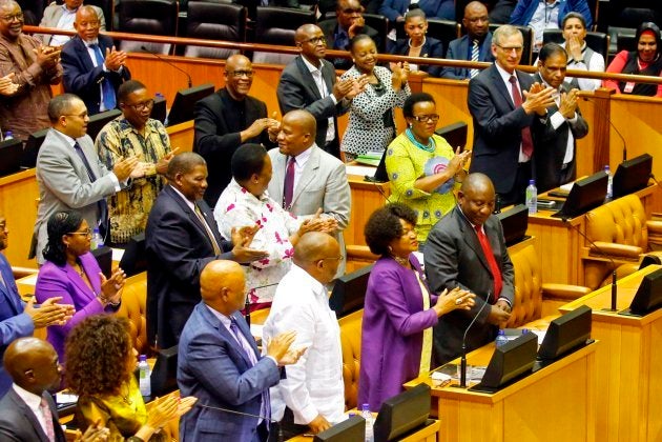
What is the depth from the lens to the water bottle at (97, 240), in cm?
1288.4
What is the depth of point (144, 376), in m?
10.73
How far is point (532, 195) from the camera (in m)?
14.58
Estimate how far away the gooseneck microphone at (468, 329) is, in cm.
1045.2
